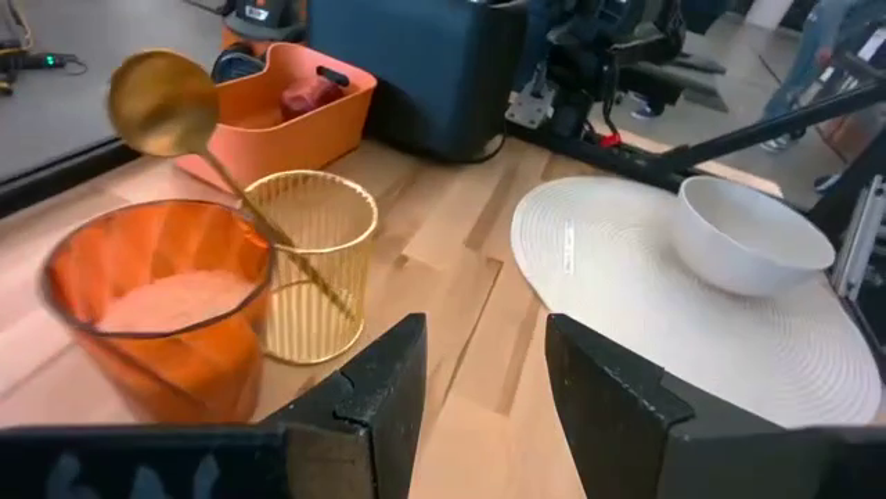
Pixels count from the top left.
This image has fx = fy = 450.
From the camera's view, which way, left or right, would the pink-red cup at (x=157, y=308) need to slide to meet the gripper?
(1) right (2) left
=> 1
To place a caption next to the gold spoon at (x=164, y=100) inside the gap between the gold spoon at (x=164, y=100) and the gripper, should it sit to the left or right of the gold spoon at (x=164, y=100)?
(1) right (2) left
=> 1
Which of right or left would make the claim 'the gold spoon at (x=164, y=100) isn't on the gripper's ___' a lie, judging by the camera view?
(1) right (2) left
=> 2
